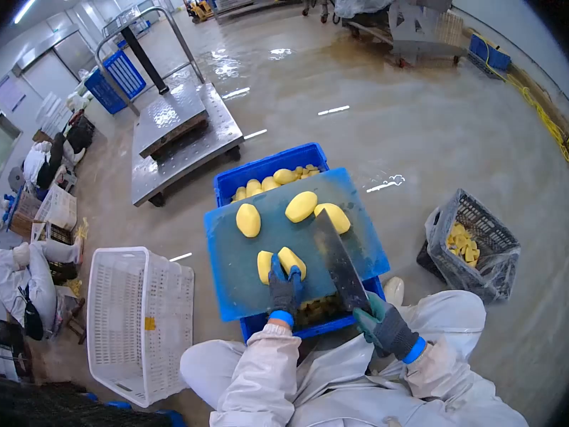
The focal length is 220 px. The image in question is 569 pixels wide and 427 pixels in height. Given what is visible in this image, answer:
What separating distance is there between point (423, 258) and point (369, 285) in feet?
1.406

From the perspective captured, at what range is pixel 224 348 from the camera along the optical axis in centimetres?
44.0

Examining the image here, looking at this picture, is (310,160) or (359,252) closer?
(359,252)

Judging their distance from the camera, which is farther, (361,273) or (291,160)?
(291,160)

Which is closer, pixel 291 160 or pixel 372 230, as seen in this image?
pixel 372 230

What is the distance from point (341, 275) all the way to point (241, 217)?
0.316 meters

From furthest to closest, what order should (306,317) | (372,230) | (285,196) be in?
1. (306,317)
2. (285,196)
3. (372,230)

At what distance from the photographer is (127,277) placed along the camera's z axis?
2.998ft

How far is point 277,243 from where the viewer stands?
1.938 feet

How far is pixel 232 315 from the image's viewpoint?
1.804 ft

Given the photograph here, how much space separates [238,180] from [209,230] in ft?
0.804

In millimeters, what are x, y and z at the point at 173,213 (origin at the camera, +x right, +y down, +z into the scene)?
(-646, -4, 1167)

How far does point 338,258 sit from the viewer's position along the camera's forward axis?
41.3cm

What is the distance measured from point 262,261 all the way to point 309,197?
21.7 centimetres

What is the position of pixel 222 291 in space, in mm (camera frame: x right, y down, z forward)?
(-174, 217, 569)

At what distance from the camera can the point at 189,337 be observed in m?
0.814

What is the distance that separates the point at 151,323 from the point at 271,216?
573 mm

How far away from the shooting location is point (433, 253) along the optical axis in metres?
0.660

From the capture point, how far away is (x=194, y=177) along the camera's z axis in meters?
1.139

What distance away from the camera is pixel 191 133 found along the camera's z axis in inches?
41.68

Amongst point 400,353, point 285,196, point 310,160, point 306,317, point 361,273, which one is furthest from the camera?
point 310,160

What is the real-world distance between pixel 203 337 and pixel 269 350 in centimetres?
73.0

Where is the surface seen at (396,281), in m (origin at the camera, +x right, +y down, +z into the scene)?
(0.443, 0.261, 0.750)
